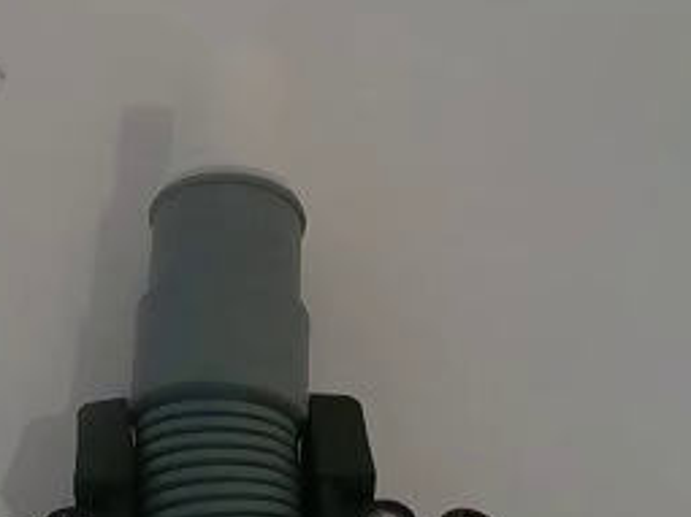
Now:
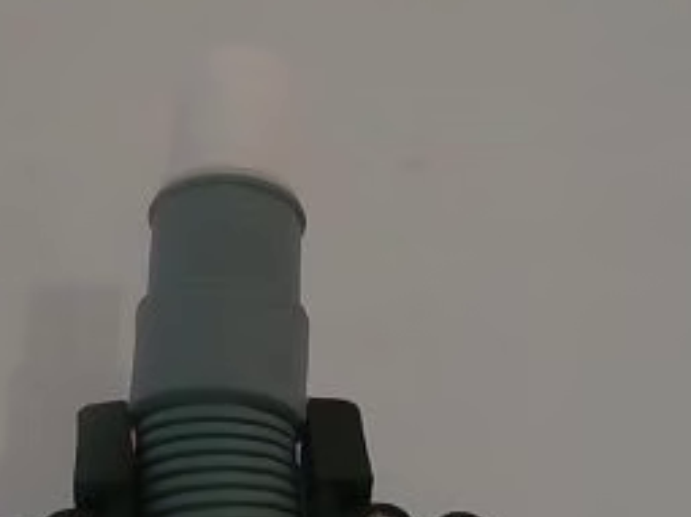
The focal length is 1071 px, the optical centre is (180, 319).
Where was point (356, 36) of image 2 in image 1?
out of view
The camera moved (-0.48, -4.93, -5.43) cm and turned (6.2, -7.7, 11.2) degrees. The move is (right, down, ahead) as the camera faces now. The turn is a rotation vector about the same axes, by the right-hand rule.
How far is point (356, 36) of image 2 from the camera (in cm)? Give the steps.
Match in image 1: out of view, so can't triangulate
Depth ≈ 28.3 cm
